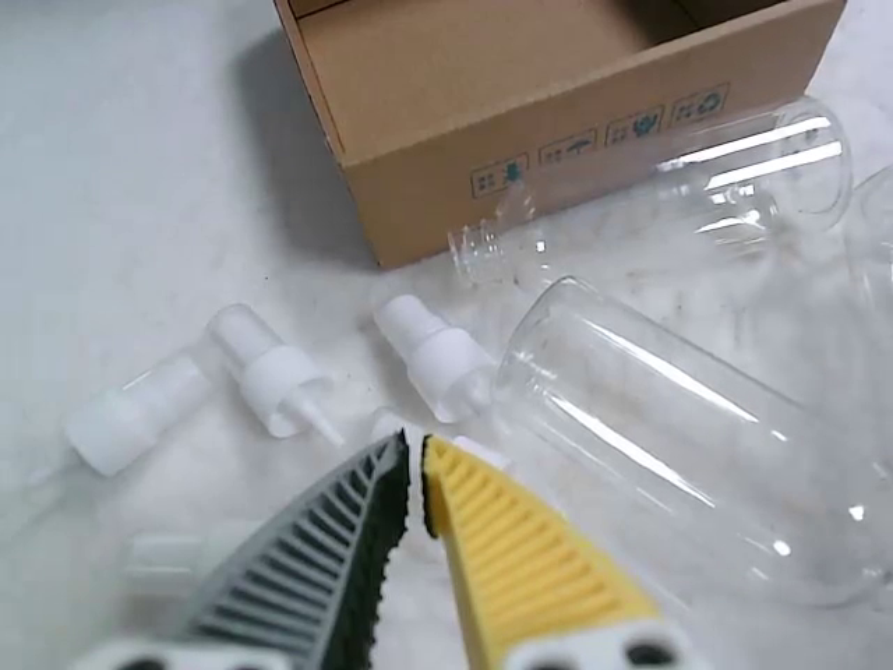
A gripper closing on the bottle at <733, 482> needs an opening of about 56 mm.
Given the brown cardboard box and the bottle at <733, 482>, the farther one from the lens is the brown cardboard box.
